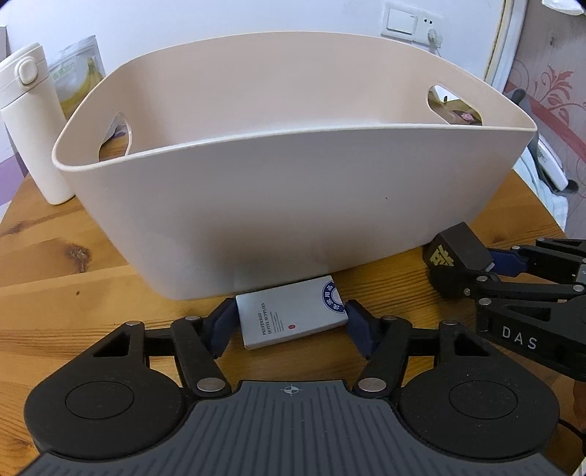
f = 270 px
Can you tell me which is farther away, pixel (x=277, y=318) or pixel (x=147, y=333)?
Answer: pixel (x=277, y=318)
What's the depth of pixel (x=327, y=200) in this frame, in cm? Number only.
Answer: 10.5
From where this photo was taken, how far away is pixel (x=101, y=321), in cm? Number only.
Answer: 15.2
